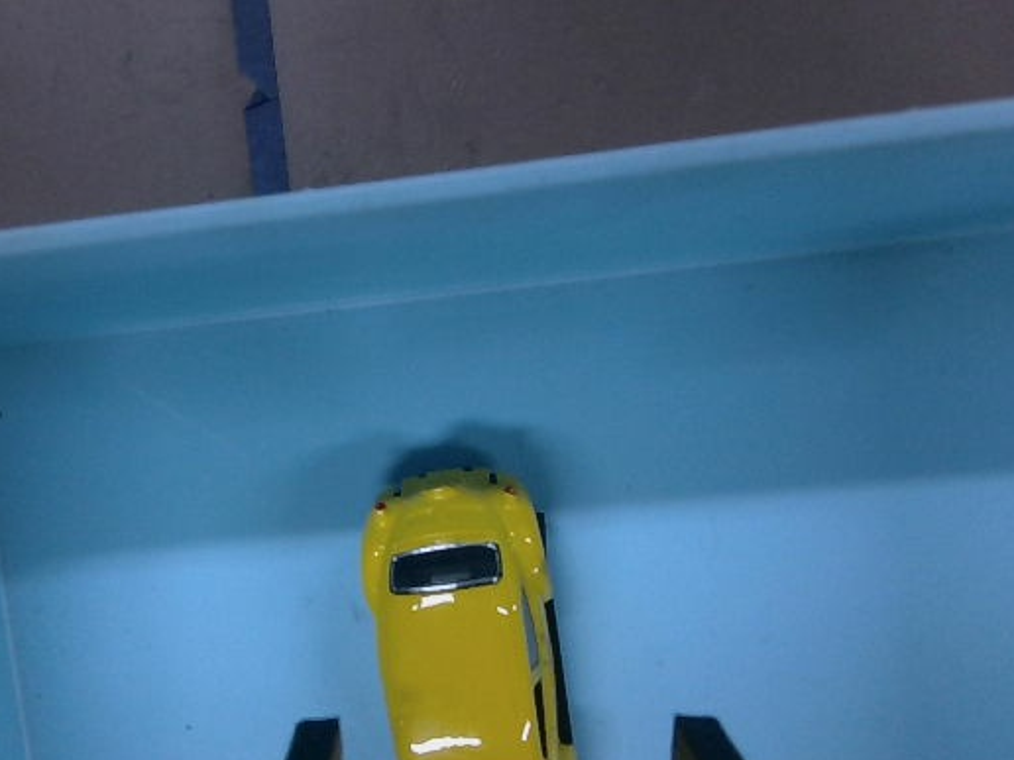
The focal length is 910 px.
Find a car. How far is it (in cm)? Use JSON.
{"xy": [458, 586], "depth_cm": 21.2}
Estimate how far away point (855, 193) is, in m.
0.163
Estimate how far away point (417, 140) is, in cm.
23.8
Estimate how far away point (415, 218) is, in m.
0.149
